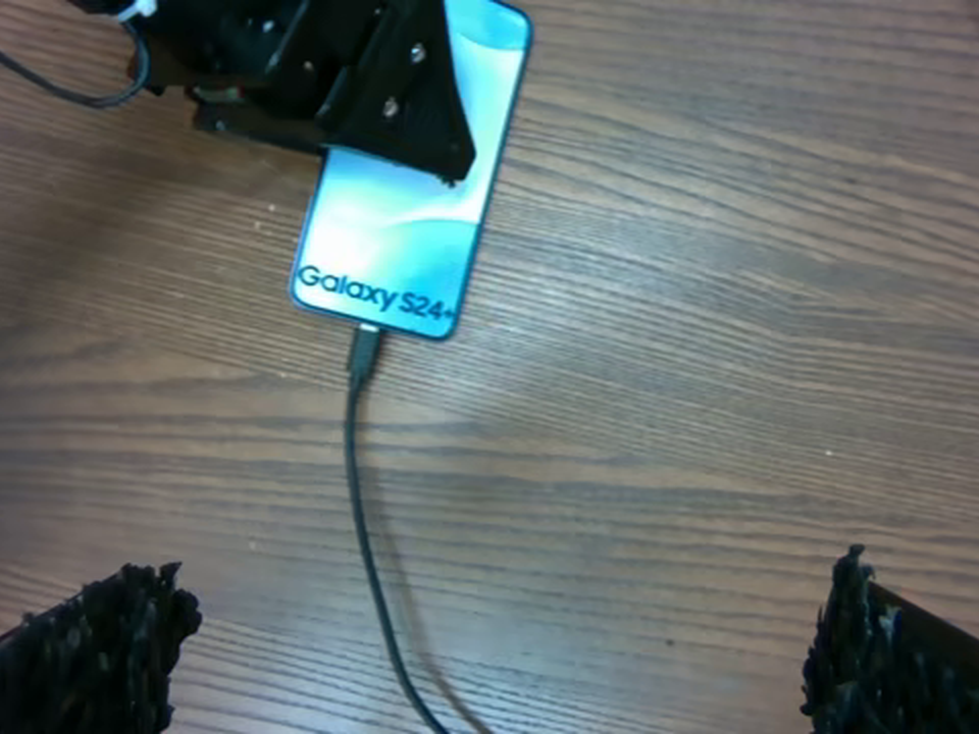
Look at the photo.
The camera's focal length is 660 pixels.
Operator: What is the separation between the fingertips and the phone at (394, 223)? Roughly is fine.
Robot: approx 24 centimetres
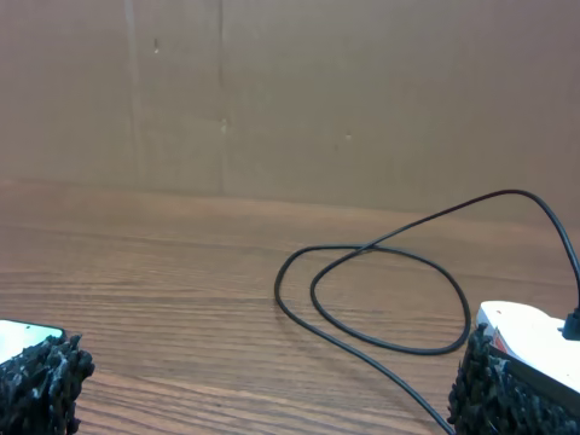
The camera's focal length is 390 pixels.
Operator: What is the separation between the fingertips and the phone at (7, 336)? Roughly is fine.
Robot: approx 34 centimetres
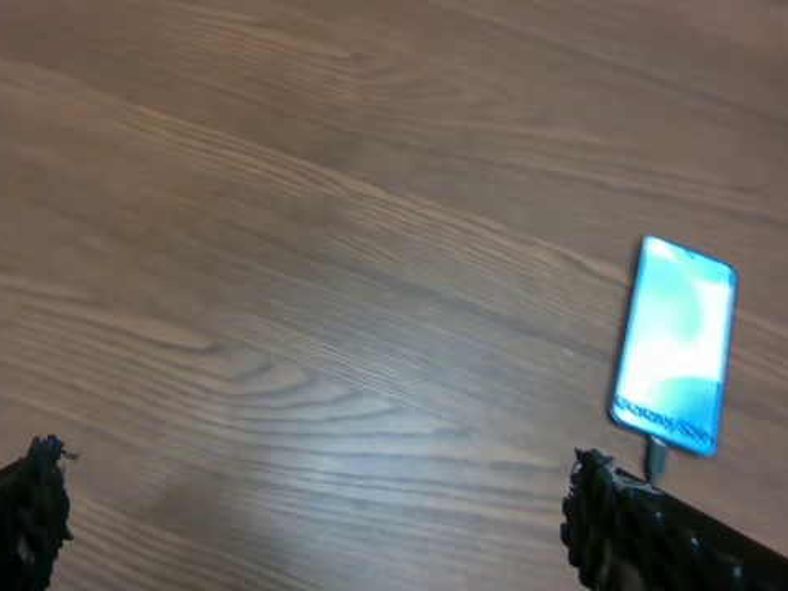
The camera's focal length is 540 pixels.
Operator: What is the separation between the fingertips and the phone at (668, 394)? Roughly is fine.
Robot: approx 38 centimetres
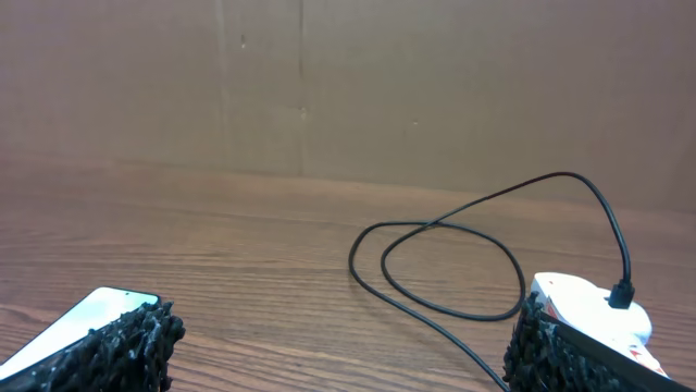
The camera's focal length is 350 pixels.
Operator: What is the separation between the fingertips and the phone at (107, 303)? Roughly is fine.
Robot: approx 34 centimetres
